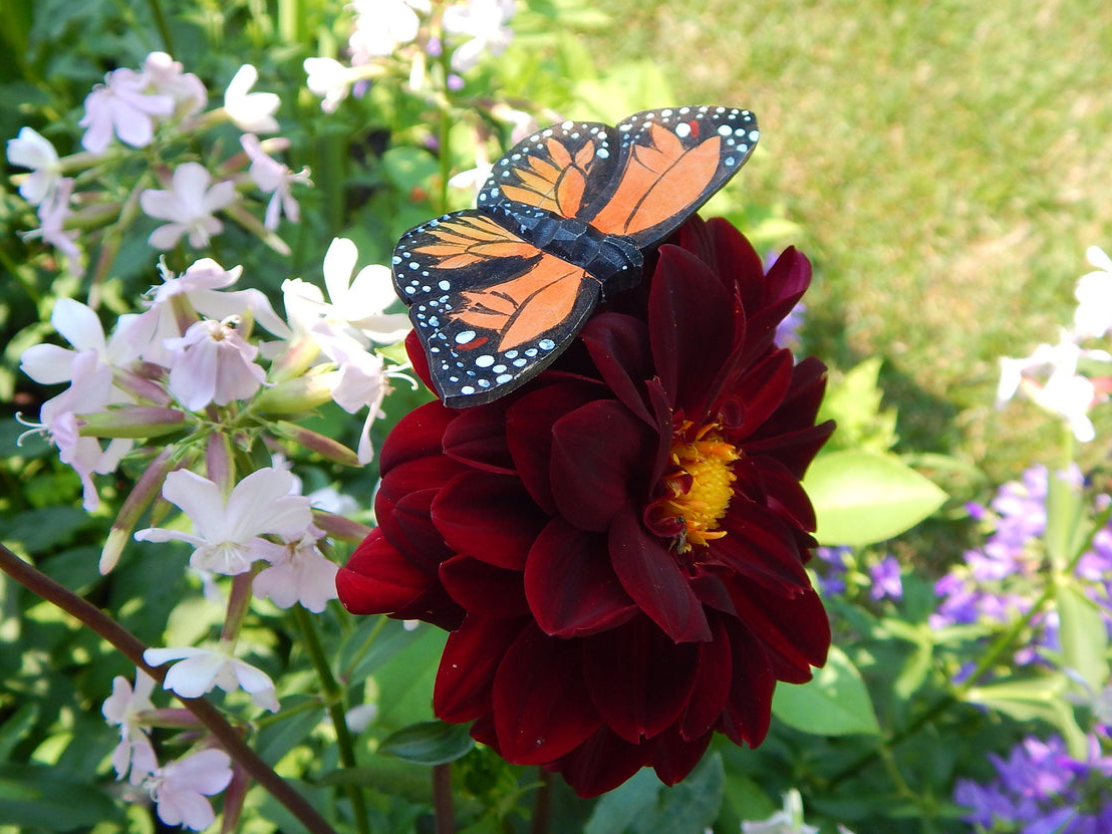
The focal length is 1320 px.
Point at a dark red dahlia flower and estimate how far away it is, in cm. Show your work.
Location: (619, 527)
Edge pixels: (498, 749), (785, 253)
Span in pixels = sqrt((785 - 498)**2 + (749 - 253)**2) = 573 px
Actual span ~ 9.2 cm
Depth = focal length * actual span / span in pixels = 1320 * 9.2 / 573 = 21.2 cm
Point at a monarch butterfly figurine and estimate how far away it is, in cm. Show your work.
Location: (557, 240)
Edge pixels: (424, 347), (726, 106)
Span in pixels = sqrt((726 - 424)**2 + (347 - 106)**2) = 386 px
Actual span ~ 7.1 cm
Depth = focal length * actual span / span in pixels = 1320 * 7.1 / 386 = 24.3 cm
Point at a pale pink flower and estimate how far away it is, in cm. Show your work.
Location: (234, 518)
Edge pixels: (135, 536), (309, 513)
Span in pixels = sqrt((309 - 135)**2 + (536 - 513)**2) = 176 px
Actual span ~ 3.0 cm
Depth = focal length * actual span / span in pixels = 1320 * 3.0 / 176 = 22.5 cm
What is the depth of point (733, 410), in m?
0.23
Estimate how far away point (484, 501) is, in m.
0.21
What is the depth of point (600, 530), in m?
0.21
